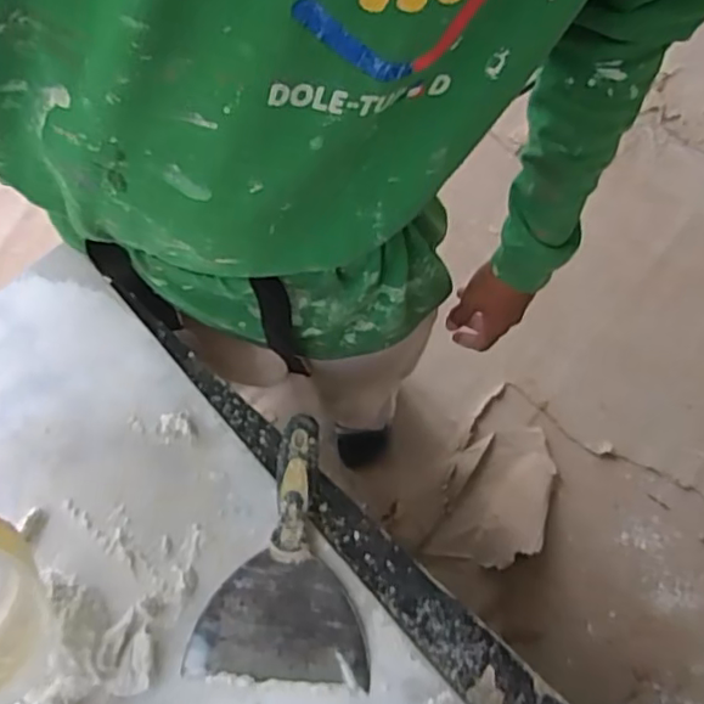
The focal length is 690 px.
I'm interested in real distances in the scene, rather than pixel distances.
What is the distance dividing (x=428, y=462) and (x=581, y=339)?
408 millimetres

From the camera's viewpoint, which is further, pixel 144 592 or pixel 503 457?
pixel 503 457

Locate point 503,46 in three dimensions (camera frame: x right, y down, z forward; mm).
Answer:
(65, -130, 292)

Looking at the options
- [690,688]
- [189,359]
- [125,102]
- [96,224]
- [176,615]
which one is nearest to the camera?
[125,102]

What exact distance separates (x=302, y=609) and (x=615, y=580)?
943 millimetres

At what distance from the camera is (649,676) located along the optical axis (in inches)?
50.01

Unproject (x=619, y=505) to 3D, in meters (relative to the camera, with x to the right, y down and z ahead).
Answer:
(0.523, 0.300, 1.349)

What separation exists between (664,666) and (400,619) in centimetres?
96.4

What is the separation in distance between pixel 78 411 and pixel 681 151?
1.411 m

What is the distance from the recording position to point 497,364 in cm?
140.7

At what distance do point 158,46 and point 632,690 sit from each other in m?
1.368

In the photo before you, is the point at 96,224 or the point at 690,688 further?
the point at 690,688

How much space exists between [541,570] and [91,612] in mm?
1013

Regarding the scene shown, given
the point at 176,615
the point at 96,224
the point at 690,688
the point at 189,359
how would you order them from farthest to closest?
the point at 690,688 > the point at 189,359 > the point at 176,615 > the point at 96,224

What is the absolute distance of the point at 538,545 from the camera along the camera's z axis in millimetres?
1295

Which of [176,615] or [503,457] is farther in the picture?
[503,457]

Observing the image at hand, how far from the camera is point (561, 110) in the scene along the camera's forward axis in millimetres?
488

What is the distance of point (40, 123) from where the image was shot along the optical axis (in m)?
0.349

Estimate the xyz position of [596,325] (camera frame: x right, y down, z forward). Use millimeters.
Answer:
(506, -55, 1424)

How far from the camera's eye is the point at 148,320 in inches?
24.25

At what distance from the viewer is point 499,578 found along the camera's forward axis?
4.172 ft

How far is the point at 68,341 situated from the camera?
1.987ft

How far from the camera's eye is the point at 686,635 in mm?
1290
